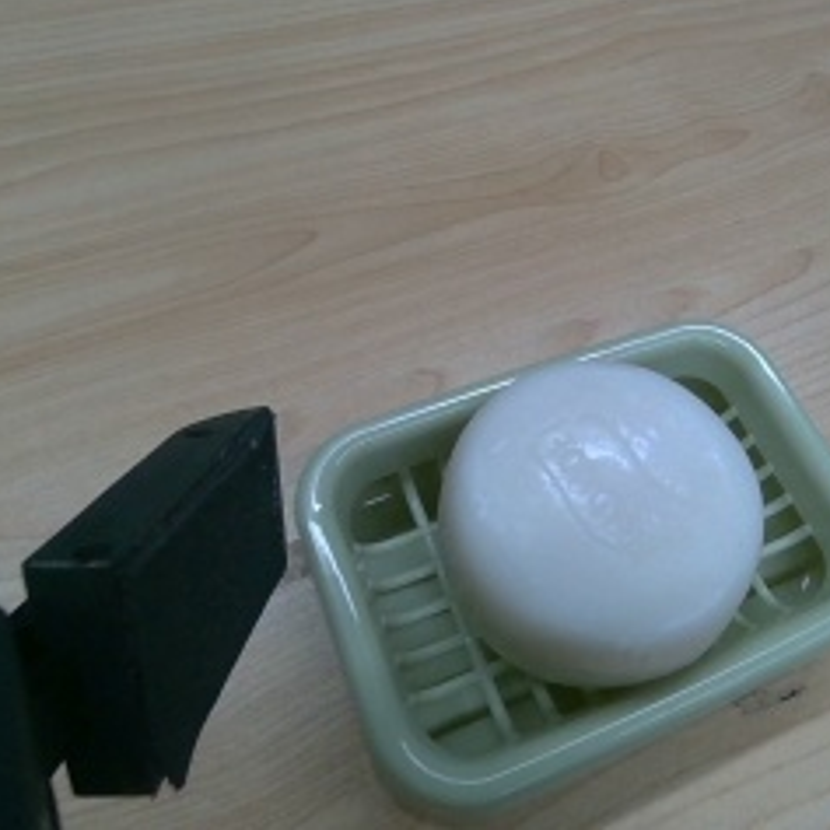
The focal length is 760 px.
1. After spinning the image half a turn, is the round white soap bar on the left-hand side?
yes
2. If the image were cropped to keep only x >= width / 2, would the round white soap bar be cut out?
no
